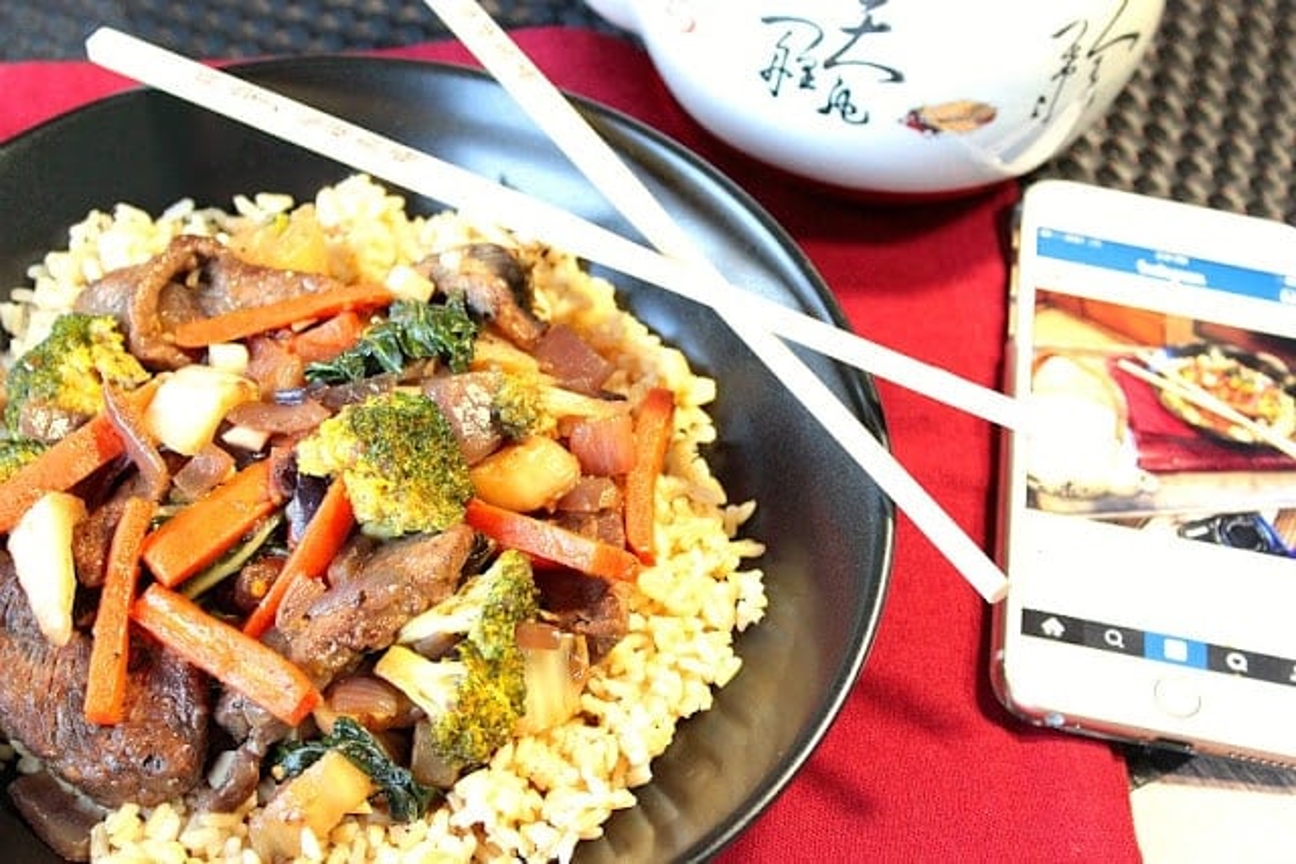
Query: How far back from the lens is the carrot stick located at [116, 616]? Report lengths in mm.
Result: Roughly 383 millimeters from the viewpoint.
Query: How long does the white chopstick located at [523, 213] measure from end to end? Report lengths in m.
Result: I make the white chopstick located at [523, 213] about 0.223 meters.
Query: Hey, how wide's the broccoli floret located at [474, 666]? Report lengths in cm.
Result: I'd say 2.8 centimeters.
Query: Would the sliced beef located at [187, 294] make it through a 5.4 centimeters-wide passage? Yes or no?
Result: Yes
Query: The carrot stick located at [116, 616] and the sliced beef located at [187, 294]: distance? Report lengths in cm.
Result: It's about 9.0 centimeters.
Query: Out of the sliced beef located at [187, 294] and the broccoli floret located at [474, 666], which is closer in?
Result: The broccoli floret is closest.
